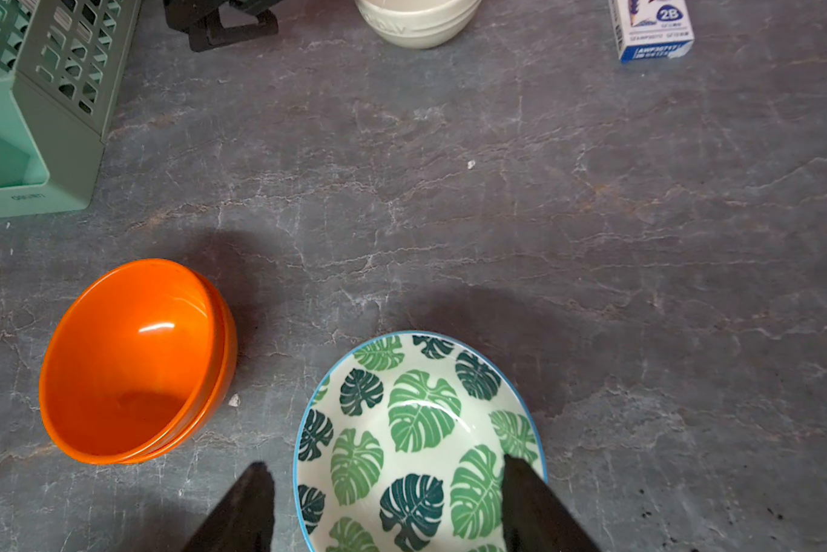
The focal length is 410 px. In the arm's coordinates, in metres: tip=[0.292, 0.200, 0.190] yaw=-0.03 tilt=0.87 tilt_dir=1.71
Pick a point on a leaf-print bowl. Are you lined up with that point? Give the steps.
Leaf-print bowl: pixel (411, 463)
Where the gripper would land if lowered straight down: (434, 455)
Error right in the image ≈ -0.014 m
Error up in the image ≈ -0.004 m
Image right, in the arm's axes = (cos(yaw), sin(yaw)) = (cos(-0.03), sin(-0.03)) = (1.000, -0.030)
Image up, in the arm's axes = (-sin(yaw), cos(yaw)) = (0.030, 1.000)
Move = error right × image right + error up × image up = -0.014 × (1.000, -0.030) + (-0.004) × (0.030, 1.000) = (-0.014, -0.004) m
Goal = tip + move = (0.292, 0.200) + (-0.014, -0.004) = (0.278, 0.196) m
Distance to move = √((-0.014)² + (-0.004)²) = 0.015 m
Lined up (within 0.02 m)? 0.015 < 0.02, so yes
